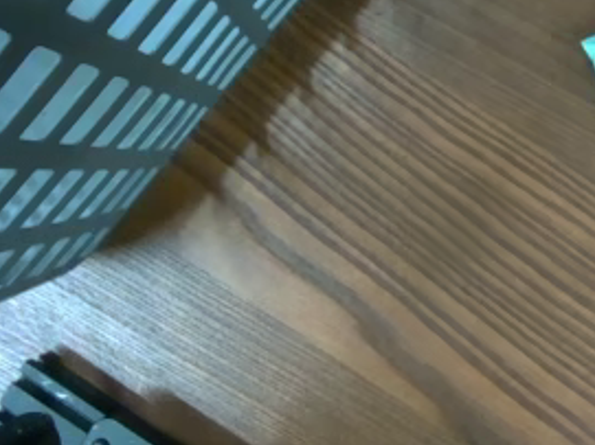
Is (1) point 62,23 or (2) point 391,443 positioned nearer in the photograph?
(1) point 62,23

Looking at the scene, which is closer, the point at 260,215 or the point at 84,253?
the point at 84,253

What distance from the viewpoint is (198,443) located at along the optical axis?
394mm

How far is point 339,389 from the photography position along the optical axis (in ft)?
1.245

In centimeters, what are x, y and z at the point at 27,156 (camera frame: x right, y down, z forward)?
(-7.3, -1.8, 21.0)

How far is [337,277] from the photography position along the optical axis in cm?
37.9

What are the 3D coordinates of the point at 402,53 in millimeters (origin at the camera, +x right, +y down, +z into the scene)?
(56, -89, 371)

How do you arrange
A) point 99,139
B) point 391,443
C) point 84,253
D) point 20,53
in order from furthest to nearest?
point 391,443
point 84,253
point 99,139
point 20,53

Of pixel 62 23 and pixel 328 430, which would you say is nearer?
pixel 62 23

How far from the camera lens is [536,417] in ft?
1.181

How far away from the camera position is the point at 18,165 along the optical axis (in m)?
0.210

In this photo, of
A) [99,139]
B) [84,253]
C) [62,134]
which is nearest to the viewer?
[62,134]

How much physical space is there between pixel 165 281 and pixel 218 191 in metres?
0.056

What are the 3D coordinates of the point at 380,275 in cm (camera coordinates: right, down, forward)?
(4.5, 2.8, 37.4)

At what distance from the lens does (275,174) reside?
38.4 centimetres

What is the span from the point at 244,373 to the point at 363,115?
15.1 centimetres

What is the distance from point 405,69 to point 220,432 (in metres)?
0.216

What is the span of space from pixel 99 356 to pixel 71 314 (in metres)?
0.027

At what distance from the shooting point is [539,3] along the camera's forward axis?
1.172 ft

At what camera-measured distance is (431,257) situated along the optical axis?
0.369 metres

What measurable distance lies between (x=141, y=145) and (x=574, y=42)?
8.78 inches

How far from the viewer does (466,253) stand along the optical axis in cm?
36.6
